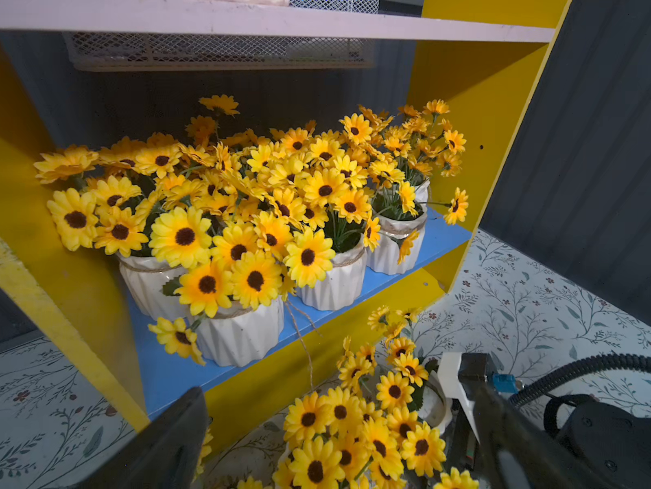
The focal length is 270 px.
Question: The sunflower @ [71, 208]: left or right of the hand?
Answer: left

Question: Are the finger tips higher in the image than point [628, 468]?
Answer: yes

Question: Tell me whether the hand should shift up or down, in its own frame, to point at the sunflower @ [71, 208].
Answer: up

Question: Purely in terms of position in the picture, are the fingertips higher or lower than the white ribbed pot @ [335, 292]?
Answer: lower

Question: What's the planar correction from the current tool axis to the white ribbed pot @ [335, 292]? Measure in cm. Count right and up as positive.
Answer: [-0.4, -9.5]

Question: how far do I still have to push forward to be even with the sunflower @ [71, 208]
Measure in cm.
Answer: 11.3

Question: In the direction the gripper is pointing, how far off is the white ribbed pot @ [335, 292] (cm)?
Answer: 18.7

